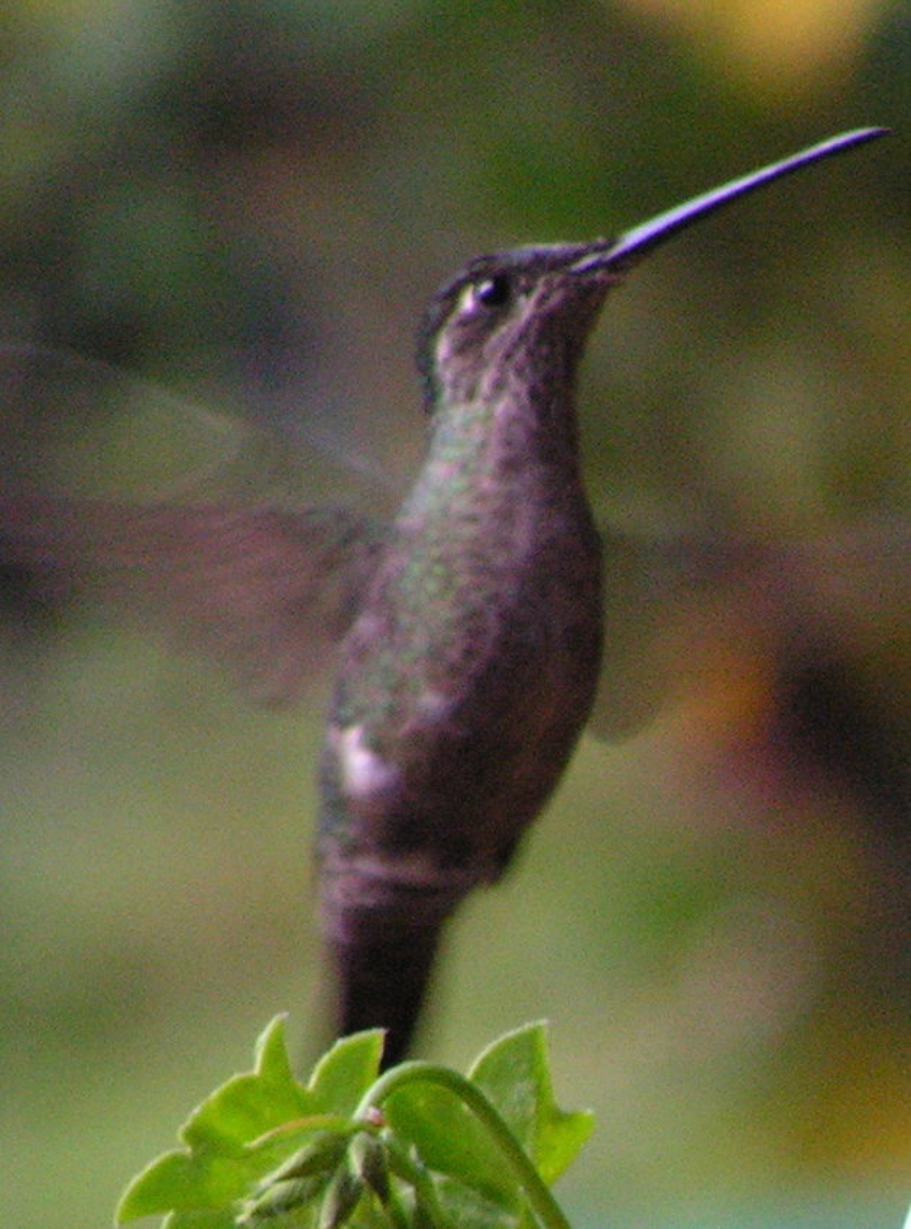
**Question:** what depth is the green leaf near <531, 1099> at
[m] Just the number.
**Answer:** 0.24

